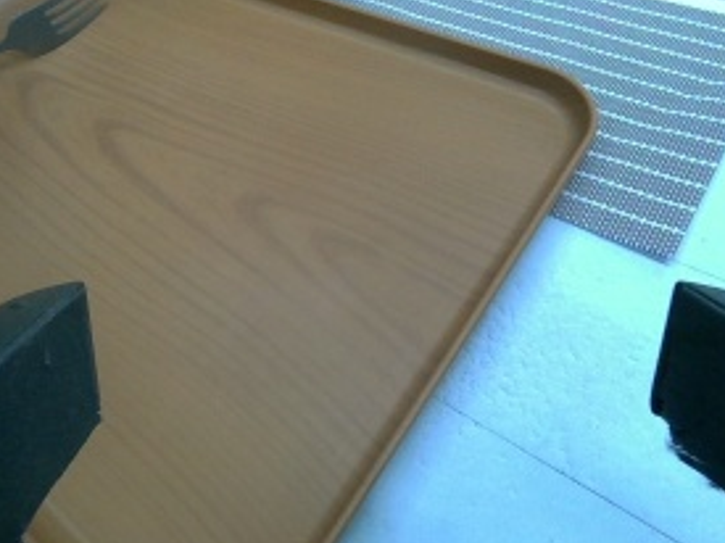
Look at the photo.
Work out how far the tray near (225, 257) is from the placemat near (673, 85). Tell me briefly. Roughly 21.0 cm.
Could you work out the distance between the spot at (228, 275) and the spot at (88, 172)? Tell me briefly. Just about 9.8 cm.
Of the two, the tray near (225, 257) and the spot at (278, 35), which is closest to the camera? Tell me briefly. That's the tray near (225, 257).
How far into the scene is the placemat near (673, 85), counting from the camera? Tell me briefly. About 26.2 cm.
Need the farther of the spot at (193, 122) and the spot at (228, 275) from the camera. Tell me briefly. Looks like the spot at (193, 122).
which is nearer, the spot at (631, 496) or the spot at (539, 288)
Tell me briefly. Looks like the spot at (631, 496).
